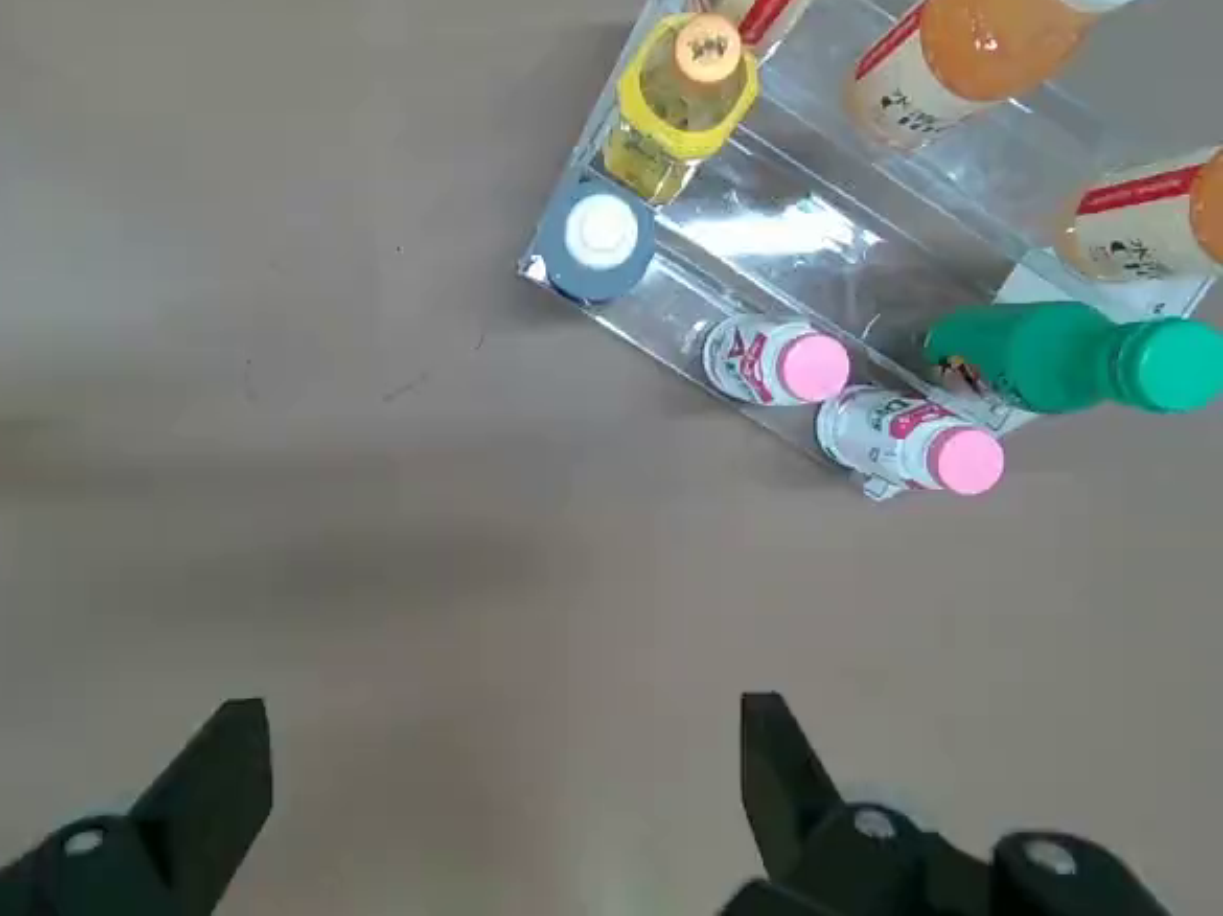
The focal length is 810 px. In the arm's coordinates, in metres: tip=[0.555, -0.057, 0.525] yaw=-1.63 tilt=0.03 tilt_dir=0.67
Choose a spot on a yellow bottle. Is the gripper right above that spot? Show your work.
Yellow bottle: pixel (690, 80)
Spot straight below the gripper: (560, 423)
Error right in the image ~ 0.063 m
Error up in the image ~ 0.179 m
Image right, in the arm's axes = (cos(yaw), sin(yaw)) = (cos(-1.63), sin(-1.63)) = (-0.059, -0.998)
Image up, in the arm's axes = (-sin(yaw), cos(yaw)) = (0.998, -0.059)
Move = error right * image right + error up * image up = 0.063 * (-0.059, -0.998) + 0.179 * (0.998, -0.059) = (0.175, -0.073) m
Goal = tip + move = (0.555, -0.057) + (0.175, -0.073) = (0.730, -0.130) m
Distance to move = sqrt(0.175**2 + (-0.073)**2) = 0.190 m
Lined up (within 0.02 m)? 0.190 >= 0.02, so no
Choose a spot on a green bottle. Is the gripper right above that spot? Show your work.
Green bottle: pixel (1052, 356)
Spot straight below the gripper: (560, 423)
Error right in the image ~ 0.271 m
Error up in the image ~ 0.058 m
Image right, in the arm's axes = (cos(yaw), sin(yaw)) = (cos(-1.63), sin(-1.63)) = (-0.059, -0.998)
Image up, in the arm's axes = (-sin(yaw), cos(yaw)) = (0.998, -0.059)
Move = error right * image right + error up * image up = 0.271 * (-0.059, -0.998) + 0.058 * (0.998, -0.059) = (0.042, -0.274) m
Goal = tip + move = (0.555, -0.057) + (0.042, -0.274) = (0.597, -0.331) m
Distance to move = sqrt(0.042**2 + (-0.274)**2) = 0.277 m
Lined up (within 0.02 m)? 0.277 >= 0.02, so no
